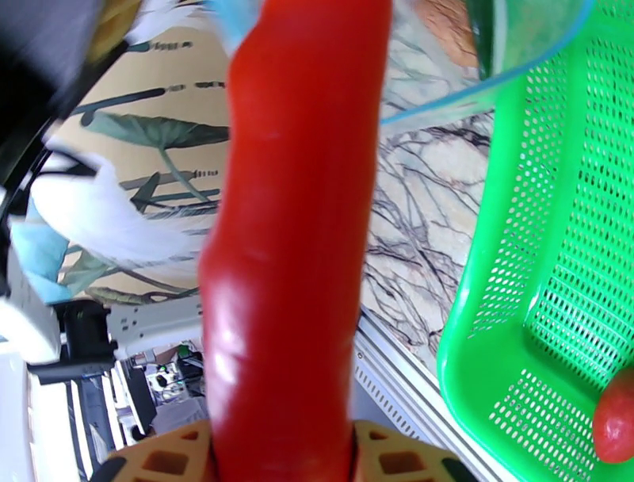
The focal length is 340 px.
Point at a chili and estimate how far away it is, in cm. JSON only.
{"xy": [293, 221], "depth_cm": 5.9}
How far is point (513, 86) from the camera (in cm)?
14.7
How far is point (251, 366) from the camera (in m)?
0.062
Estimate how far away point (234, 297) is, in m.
0.061
